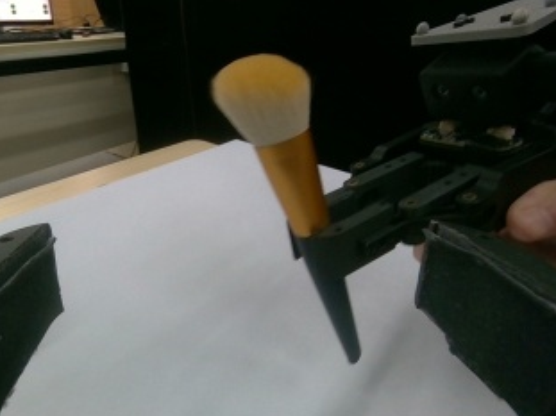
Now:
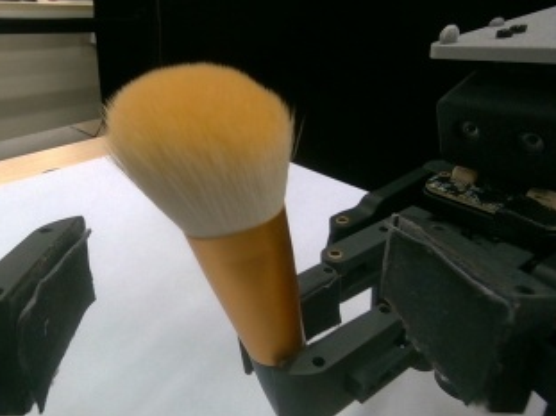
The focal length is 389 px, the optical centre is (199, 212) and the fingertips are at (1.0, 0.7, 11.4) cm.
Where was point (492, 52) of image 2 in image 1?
[451, 37]
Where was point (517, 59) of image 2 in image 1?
[467, 39]
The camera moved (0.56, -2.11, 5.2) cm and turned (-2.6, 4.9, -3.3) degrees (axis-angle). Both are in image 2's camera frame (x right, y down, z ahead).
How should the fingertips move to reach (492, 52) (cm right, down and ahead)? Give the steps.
Same point in image 1: (451, 37)
Lens distortion: small
Corrected for the turn = (451, 37) rotated by (2.6, -4.9, 3.3) degrees = (420, 38)
Parallax in x = 420 − 492 = -72 px
Pixels from centre = 420 − 199 = 221 px
Depth = (focal length × move right − pixels from centre × move ahead) / parallax = (389 × 0.56 − 221 × 5.2) / (-72) = (217.84 − 1149.2) / (-72) = -931.36 / (-72) = 12.9 cm
Right of the camera = (x − centre x) × depth / focal length = (492 − 199) × 12.9 / 389 = 9.7 cm
Down from the camera = (y − centre y) × depth / focal length = (52 − 212) × 12.9 / 389 = -5.3 cm
Offset = (right, down, depth) − fingertips = (9.7, -5.3, 12.9) − (1.0, 0.7, 11.4) = (8.7, -6.0, 1.5) cm
Between the fingers? no
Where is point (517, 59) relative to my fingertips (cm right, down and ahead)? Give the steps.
Same point in image 1: (467, 39)
Lens distortion: small
Corrected for the turn = (467, 39) rotated by (2.6, -4.9, 3.3) degrees = (435, 42)
Parallax in x = 435 − 517 = -82 px
Pixels from centre = 435 − 199 = 236 px
Depth = (focal length × move right − pixels from centre × move ahead) / parallax = (389 × 0.56 − 236 × 5.2) / (-82) = (217.84 − 1227.2) / (-82) = -1009.36 / (-82) = 12.3 cm
Right of the camera ≈ 10.2 cm
Down from the camera ≈ -4.9 cm
Offset = (right, down, depth) − fingertips = (10.2, -4.9, 12.3) − (1.0, 0.7, 11.4) = (9.2, -5.6, 0.9) cm
Between the fingers? no
